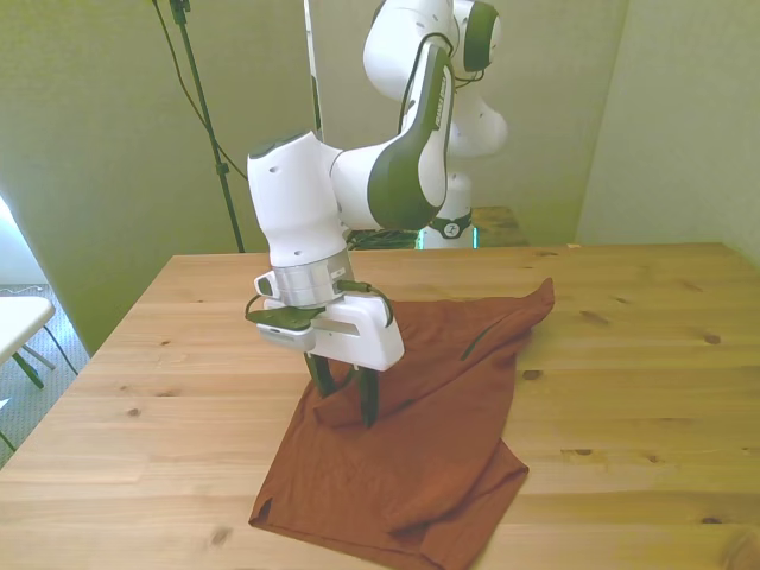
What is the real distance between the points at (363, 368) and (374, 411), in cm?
7.4
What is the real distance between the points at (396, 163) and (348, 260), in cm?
11.8
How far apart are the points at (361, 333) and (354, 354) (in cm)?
3.6
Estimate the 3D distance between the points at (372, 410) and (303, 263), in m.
0.203
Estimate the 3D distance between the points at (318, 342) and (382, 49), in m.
0.379
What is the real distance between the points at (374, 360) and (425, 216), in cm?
16.2
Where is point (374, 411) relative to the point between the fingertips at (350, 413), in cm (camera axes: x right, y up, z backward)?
3.1, 1.1, 3.1
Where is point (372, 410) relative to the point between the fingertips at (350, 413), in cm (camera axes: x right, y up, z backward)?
2.8, 1.4, 3.6
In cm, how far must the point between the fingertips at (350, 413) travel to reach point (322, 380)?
5.6
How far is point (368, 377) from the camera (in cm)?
54.5
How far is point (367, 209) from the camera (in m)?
0.514
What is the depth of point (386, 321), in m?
0.485
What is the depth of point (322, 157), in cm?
49.0
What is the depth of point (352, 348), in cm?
51.6
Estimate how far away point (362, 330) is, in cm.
49.1
